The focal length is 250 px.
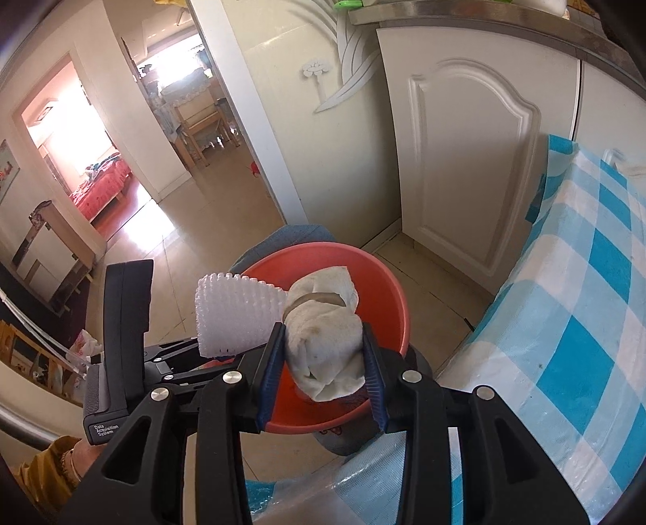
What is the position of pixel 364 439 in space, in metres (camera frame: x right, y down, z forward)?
(0.067, 0.290, 0.344)

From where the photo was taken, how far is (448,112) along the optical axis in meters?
0.373

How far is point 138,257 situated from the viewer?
4.781 ft

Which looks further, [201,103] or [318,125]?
[201,103]

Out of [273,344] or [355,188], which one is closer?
[273,344]

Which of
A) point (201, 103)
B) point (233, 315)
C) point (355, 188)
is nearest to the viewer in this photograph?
point (233, 315)

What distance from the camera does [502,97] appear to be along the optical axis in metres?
0.257

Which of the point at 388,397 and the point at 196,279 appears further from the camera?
the point at 196,279

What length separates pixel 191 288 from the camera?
3.606 ft

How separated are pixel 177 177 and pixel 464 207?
240.4 cm

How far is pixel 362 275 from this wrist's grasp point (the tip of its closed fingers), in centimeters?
16.6

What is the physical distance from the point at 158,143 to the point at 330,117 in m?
2.042

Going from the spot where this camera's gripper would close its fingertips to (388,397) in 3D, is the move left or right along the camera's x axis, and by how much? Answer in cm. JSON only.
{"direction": "right", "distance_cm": 1.9}

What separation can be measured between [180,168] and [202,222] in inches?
40.31

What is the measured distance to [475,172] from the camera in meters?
0.418

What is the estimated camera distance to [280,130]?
1.525 feet

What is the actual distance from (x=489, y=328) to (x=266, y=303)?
159 millimetres

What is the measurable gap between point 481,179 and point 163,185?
8.155 ft

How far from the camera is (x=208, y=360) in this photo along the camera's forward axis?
0.188 m

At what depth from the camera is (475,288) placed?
0.680 metres

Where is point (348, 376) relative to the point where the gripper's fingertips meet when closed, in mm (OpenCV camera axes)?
(9, 12, -26)

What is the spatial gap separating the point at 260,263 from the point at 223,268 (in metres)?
0.913

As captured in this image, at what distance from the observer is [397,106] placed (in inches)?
18.21

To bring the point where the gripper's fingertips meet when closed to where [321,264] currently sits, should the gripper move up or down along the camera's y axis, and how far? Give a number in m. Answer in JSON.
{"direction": "up", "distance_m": 0.040}

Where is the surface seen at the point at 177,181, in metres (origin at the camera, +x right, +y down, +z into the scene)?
(-1.420, -0.833, 2.001)

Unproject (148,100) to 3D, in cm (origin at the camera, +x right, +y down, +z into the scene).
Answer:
(-161.0, -152.7, 144.7)

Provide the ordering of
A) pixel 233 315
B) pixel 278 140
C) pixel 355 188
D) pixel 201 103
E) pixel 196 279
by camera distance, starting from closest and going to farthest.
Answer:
pixel 233 315 → pixel 278 140 → pixel 355 188 → pixel 196 279 → pixel 201 103
